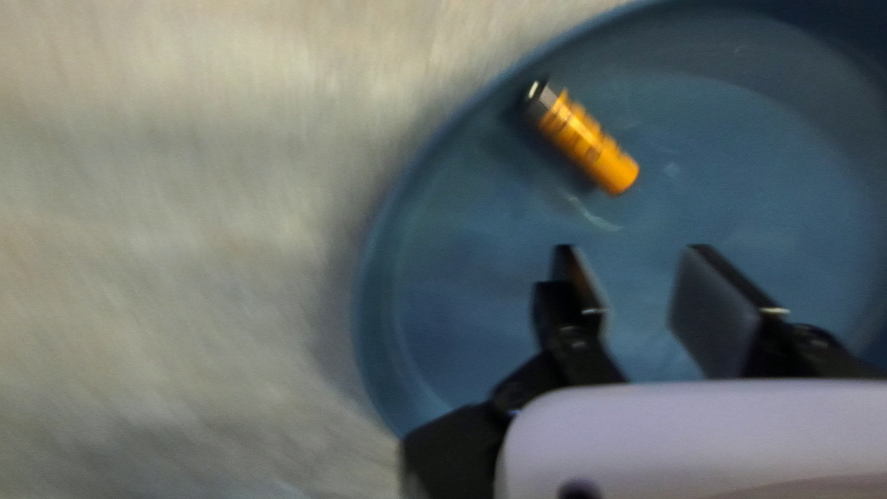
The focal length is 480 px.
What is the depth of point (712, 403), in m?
0.08
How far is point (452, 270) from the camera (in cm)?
20.4
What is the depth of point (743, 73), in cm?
16.0
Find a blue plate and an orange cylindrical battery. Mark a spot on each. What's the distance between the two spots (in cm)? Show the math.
Blue plate: pixel (731, 87), depth ≈ 16.3 cm
Orange cylindrical battery: pixel (571, 129), depth ≈ 15.6 cm
Difference in the image plane ≈ 5.8 cm
Depth difference = 16.3 - 15.6 = 0.7 cm
Straight-line distance = √(difference in the image plane² + depth difference²) = √(5.8² + 0.7²) = 5.8 cm
